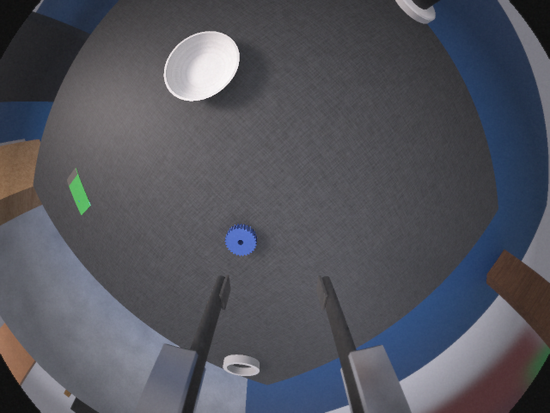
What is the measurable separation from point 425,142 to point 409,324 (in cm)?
203.0

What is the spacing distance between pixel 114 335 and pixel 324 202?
639 mm

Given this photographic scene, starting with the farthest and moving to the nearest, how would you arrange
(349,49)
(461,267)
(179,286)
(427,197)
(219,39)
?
(461,267) > (179,286) > (427,197) > (349,49) > (219,39)

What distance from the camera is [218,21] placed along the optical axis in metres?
0.177

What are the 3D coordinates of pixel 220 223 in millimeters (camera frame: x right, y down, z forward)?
(-78, 24, 269)

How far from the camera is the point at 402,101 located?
8.52 inches

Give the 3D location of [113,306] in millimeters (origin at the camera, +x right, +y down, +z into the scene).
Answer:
(-487, 303, 386)

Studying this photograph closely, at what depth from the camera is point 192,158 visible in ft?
0.787

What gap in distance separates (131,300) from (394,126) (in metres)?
0.615

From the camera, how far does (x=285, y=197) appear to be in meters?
0.260

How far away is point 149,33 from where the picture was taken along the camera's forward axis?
0.559 ft

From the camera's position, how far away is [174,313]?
0.333 metres

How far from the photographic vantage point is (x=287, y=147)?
0.785 ft

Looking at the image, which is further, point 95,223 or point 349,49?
point 95,223

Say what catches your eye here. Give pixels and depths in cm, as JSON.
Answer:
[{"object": "bowl", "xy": [201, 65], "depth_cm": 19.6}, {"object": "card", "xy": [78, 192], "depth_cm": 24.4}, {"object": "gear", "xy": [243, 235], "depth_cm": 25.9}]

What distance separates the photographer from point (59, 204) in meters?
0.250

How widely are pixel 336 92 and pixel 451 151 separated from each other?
0.809ft

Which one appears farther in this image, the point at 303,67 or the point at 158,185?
the point at 158,185
